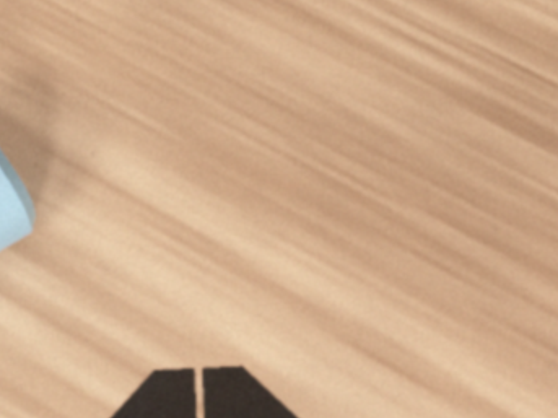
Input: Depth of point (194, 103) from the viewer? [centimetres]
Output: 23
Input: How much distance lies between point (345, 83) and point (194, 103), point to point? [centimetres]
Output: 5
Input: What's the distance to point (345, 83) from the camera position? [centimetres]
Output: 24
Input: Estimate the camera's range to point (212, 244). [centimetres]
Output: 21
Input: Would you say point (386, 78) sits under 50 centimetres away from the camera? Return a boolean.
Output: true
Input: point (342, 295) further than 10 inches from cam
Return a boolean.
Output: false
